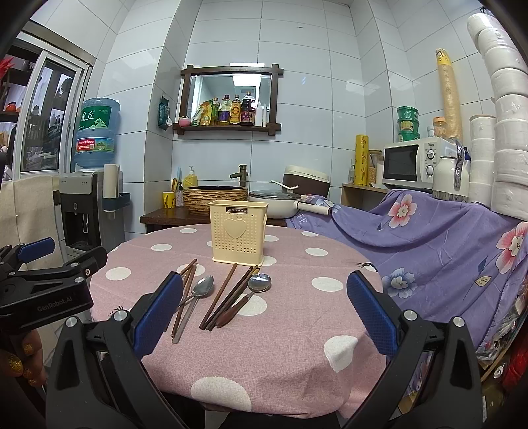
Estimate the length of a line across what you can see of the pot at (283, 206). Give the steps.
True span ≈ 41.0 cm
Edge pixels: (248, 200), (328, 214)
Span in the image = sqrt((328 - 248)^2 + (214 - 200)^2) = 81 px
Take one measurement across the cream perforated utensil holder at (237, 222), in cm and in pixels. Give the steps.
True span ≈ 13.4 cm
Edge pixels: (211, 231), (264, 234)
Span in the image = sqrt((264 - 211)^2 + (234 - 231)^2) = 53 px
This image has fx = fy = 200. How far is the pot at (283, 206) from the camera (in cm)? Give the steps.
Distance = focal length * true span / span in the image = 200 * 41.0 / 81 = 101.2 cm
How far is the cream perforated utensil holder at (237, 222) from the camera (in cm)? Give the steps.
Distance = focal length * true span / span in the image = 200 * 13.4 / 53 = 50.6 cm
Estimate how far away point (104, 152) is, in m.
0.797
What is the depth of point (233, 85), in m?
1.300
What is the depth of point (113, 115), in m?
0.788
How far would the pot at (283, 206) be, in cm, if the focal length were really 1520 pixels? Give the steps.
Distance = focal length * true span / span in the image = 1520 * 41.0 / 81 = 769.4 cm
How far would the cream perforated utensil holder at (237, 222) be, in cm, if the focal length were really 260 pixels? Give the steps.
Distance = focal length * true span / span in the image = 260 * 13.4 / 53 = 65.7 cm
